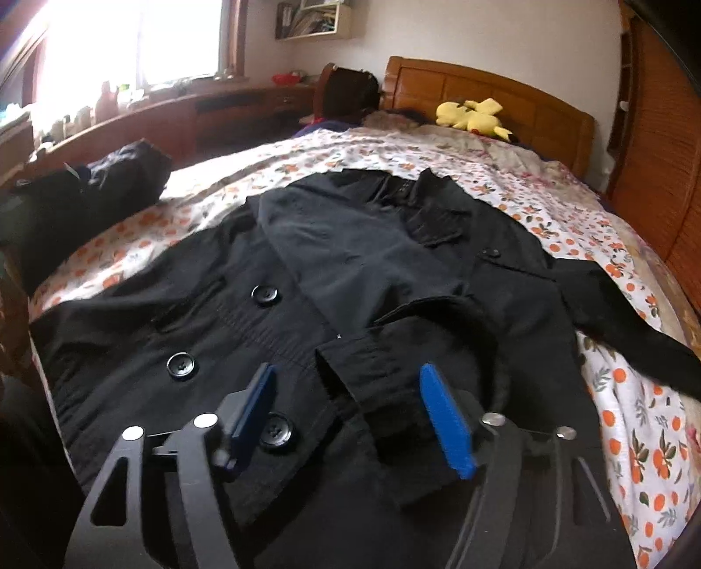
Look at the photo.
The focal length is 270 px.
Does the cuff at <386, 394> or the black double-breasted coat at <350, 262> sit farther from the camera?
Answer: the black double-breasted coat
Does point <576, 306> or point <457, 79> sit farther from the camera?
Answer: point <457, 79>
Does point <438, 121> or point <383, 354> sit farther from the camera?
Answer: point <438, 121>
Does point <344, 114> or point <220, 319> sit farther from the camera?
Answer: point <344, 114>
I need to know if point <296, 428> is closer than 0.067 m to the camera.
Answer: no
